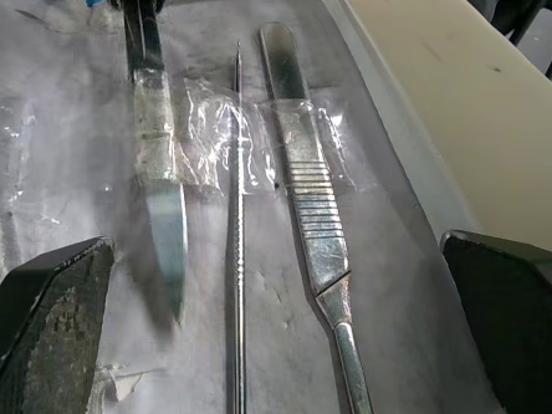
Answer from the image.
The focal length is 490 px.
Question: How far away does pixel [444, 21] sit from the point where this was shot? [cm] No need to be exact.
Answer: 18

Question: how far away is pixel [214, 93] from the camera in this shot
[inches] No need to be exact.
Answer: 5

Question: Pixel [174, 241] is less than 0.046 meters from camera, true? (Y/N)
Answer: N.

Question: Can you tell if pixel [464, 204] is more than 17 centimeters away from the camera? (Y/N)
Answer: N.

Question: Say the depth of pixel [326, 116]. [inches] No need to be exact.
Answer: 5

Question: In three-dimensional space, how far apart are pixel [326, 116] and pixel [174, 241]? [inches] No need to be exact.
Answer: 2

